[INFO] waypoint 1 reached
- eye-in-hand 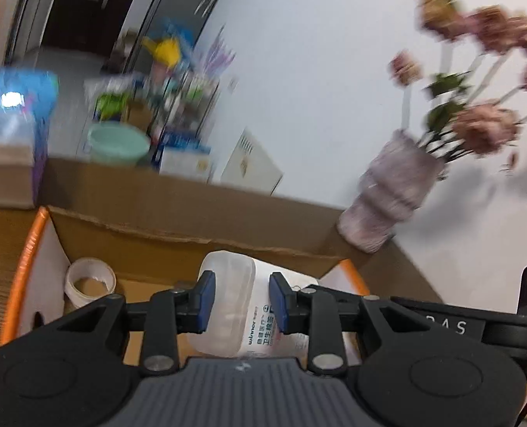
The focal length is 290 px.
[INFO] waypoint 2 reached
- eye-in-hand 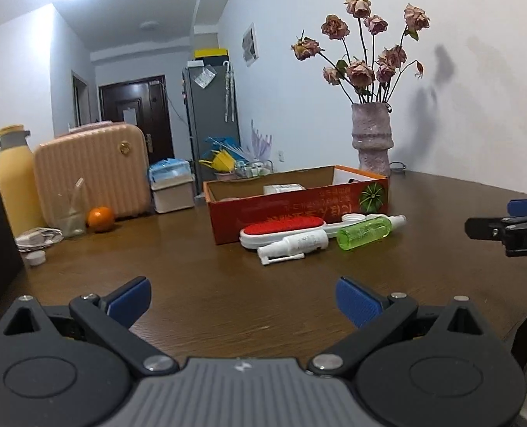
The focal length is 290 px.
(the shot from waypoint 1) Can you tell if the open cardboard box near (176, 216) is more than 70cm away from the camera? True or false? False
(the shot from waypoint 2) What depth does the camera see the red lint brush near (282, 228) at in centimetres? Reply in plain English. About 42.0cm from the camera.
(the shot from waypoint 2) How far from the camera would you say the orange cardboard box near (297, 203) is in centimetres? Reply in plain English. I'd say 47.0cm.
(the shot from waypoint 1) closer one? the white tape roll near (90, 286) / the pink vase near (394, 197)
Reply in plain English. Looks like the white tape roll.
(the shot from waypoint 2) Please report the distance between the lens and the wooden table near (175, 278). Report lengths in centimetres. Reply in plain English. 35.9cm from the camera.
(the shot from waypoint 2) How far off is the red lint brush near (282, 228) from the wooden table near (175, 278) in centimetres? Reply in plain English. I'd say 16.6cm.
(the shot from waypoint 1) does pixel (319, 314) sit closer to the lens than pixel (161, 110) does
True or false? True
